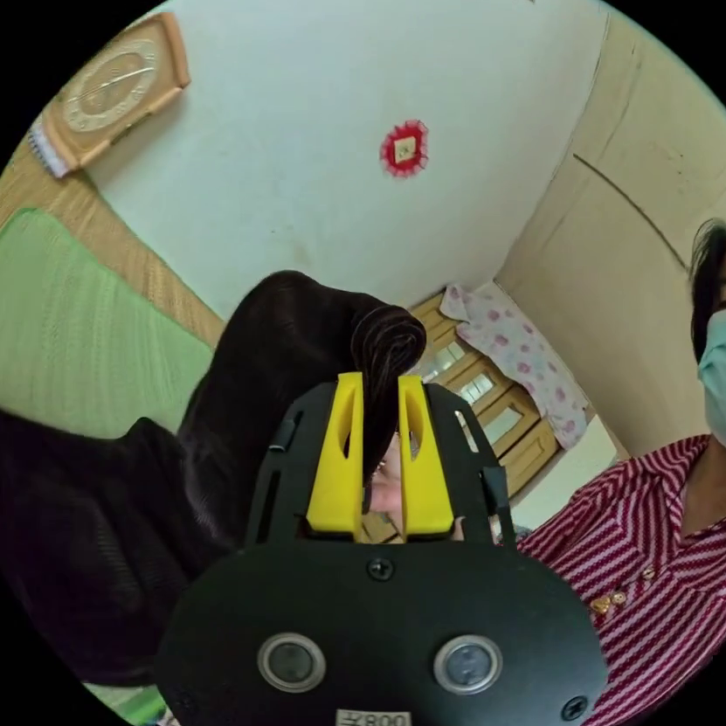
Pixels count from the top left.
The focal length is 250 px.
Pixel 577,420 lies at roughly 160 cm from the camera.
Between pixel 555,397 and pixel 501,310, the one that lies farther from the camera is pixel 501,310.
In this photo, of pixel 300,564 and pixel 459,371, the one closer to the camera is pixel 300,564.
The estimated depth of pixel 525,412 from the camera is 173 cm.
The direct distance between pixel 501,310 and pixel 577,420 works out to 124 cm.
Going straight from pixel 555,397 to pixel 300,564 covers 232 cm.
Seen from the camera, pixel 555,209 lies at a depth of 146 cm.
